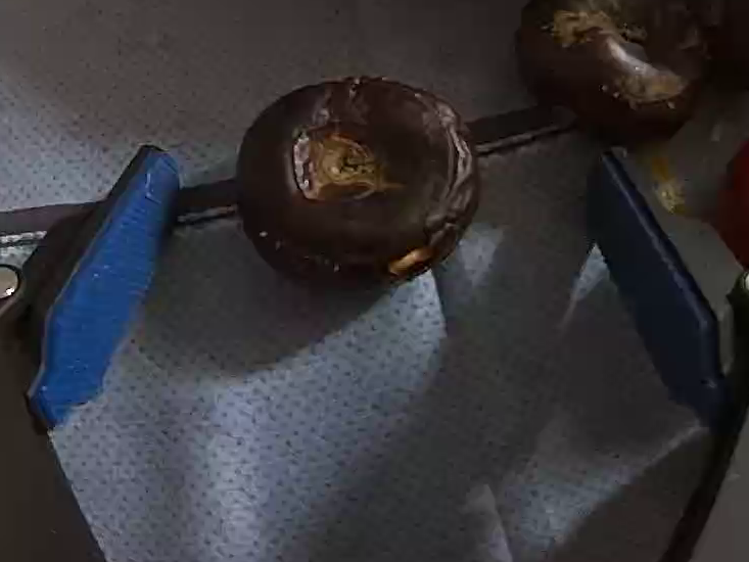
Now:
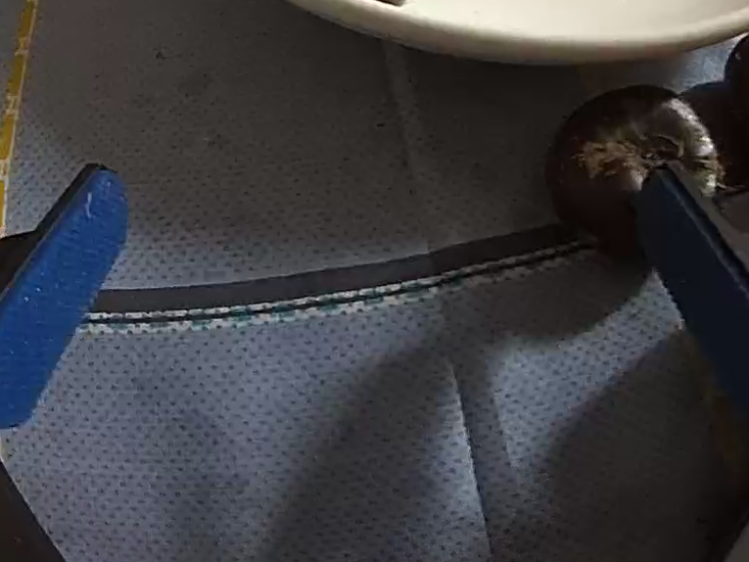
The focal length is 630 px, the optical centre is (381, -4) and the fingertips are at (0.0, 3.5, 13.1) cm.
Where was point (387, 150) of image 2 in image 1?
[343, 38]
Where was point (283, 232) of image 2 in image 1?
[235, 131]
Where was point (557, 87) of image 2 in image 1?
out of view
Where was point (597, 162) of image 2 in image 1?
[570, 31]
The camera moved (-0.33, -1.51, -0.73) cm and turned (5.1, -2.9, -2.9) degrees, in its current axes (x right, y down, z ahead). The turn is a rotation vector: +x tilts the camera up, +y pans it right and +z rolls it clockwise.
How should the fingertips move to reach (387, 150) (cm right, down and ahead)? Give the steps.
In image 1: (343, 38)
Lens distortion: small
Without the rotation = (343, 38) rotated by (-5.1, 2.9, 2.9) degrees = (371, 93)
Parallax in y = 93 - 150 = -57 px
Pixels from centre = 93 - (-4) = 97 px
Depth = (focal length * move down - pixels from centre * move ahead) / parallax = (630 * (-1.51) - 97 * (-0.73)) / (-57) = (-951.3 - (-70.81)) / (-57) = -880.49 / (-57) = 15.4 cm
Right of the camera = (x - centre x) * depth / focal length = (387 - 381) * 15.4 / 630 = 0.1 cm
Down from the camera = (y - centre y) * depth / focal length = (150 - (-4)) * 15.4 / 630 = 3.8 cm
Offset = (right, down, depth) - fingertips = (0.1, 3.8, 15.4) - (0.0, 3.5, 13.1) = (0.1, 0.3, 2.3) cm
Would closing now pinch that exact spot? no
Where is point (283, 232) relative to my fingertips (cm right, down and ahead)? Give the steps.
In image 1: (235, 131)
Lens distortion: too large to triangulate
Depth ~ 13.3 cm
Right of the camera ~ -2.2 cm
Down from the camera ~ 5.3 cm
Offset = (right, down, depth) - fingertips = (-2.2, 5.3, 13.3) - (0.0, 3.5, 13.1) = (-2.2, 1.8, 0.2) cm
Would closing now pinch that exact spot? no
